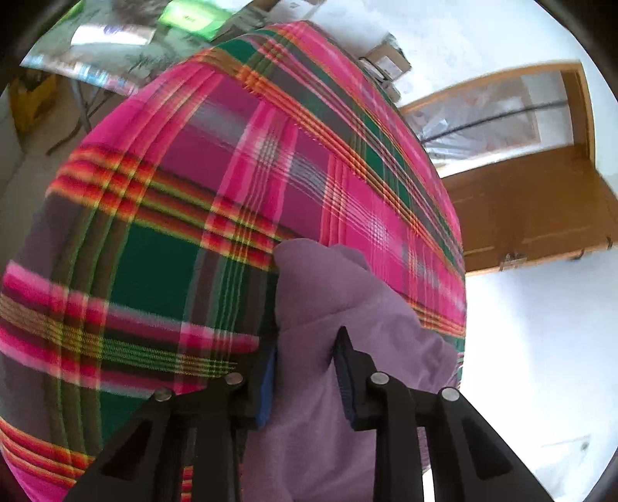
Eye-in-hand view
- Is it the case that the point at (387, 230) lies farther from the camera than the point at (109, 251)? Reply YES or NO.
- YES
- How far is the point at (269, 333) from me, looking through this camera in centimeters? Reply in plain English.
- Approximately 12.6 centimeters.
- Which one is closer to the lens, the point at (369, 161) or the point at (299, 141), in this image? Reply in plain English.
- The point at (299, 141) sits closer.
